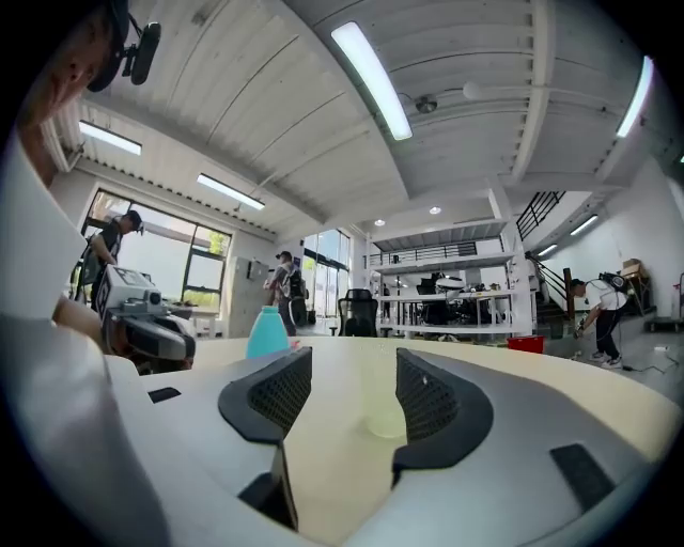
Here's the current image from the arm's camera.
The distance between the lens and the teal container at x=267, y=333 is 0.22 metres.
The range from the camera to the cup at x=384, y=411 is 0.18 metres.
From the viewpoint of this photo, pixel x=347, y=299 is 2.02 metres away.
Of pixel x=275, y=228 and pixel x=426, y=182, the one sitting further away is pixel x=275, y=228.
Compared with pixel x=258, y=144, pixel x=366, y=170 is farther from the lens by 0.57 metres.
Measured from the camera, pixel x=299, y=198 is 2.96 metres away.
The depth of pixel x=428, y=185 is 2.44 metres.
